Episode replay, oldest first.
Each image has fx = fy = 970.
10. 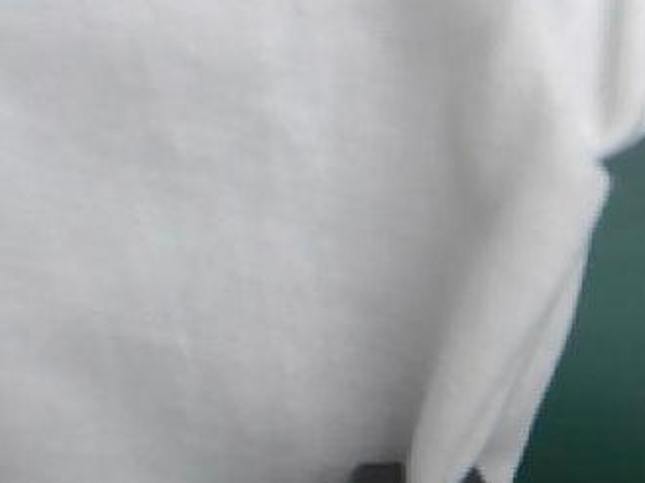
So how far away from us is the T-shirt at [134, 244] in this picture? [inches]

4.6 in.

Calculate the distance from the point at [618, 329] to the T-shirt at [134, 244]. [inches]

2.3 in.

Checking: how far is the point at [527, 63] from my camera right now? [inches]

4.2 in.

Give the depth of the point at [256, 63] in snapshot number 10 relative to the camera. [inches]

4.5 in.

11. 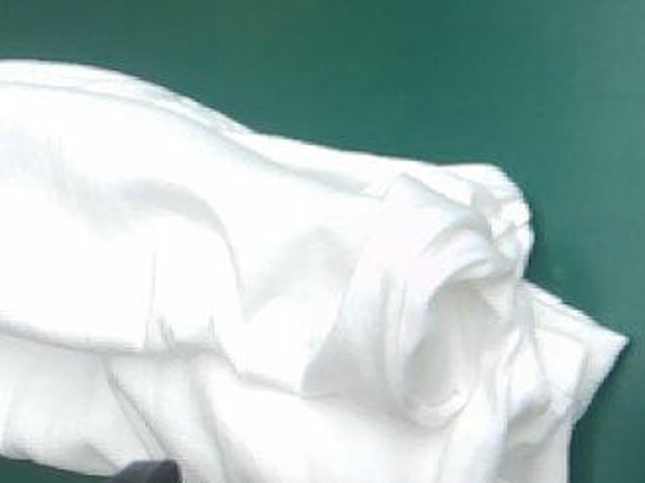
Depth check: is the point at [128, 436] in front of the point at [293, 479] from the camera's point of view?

No.

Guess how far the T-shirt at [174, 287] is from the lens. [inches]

9.4 in.

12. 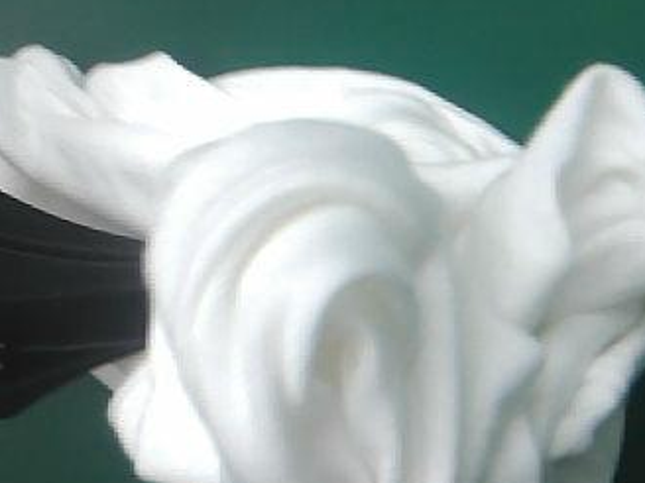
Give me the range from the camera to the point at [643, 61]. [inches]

7.5 in.

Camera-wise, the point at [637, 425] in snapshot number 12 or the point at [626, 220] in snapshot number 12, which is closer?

The point at [626, 220] in snapshot number 12.

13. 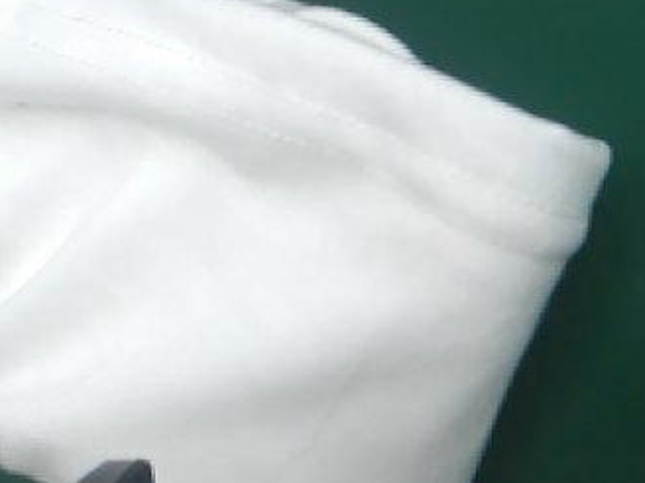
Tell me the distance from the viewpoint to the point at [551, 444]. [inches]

6.7 in.

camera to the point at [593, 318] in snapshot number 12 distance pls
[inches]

4.3 in.

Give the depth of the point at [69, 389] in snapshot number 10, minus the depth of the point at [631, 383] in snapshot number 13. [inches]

-1.8 in.

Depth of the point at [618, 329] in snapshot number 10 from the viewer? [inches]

4.3 in.

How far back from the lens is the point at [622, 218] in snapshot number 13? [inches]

6.4 in.

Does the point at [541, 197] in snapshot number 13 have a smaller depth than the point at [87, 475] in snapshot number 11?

Yes.

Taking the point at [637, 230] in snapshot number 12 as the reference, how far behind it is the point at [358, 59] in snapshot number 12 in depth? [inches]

6.1 in.

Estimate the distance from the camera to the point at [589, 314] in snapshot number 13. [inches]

6.6 in.

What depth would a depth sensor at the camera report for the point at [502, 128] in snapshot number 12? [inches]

8.7 in.

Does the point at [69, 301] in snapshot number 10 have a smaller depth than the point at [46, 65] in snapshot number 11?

Yes.

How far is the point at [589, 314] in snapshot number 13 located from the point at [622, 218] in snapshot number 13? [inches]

0.7 in.

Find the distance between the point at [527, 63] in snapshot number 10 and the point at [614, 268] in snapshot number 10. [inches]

1.0 in.

